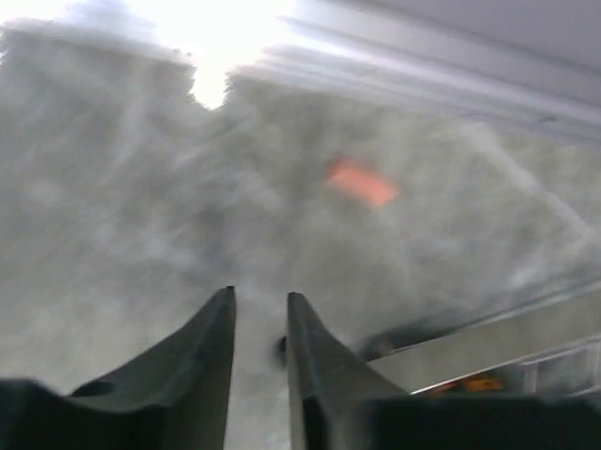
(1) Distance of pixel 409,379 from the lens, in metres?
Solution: 0.23 metres
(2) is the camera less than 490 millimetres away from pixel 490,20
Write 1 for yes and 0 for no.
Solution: 1
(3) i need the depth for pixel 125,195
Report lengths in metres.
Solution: 0.20 metres
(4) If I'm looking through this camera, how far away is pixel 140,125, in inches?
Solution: 8 inches
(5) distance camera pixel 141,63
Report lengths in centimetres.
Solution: 18 centimetres
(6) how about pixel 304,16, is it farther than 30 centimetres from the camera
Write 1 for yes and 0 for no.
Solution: 0
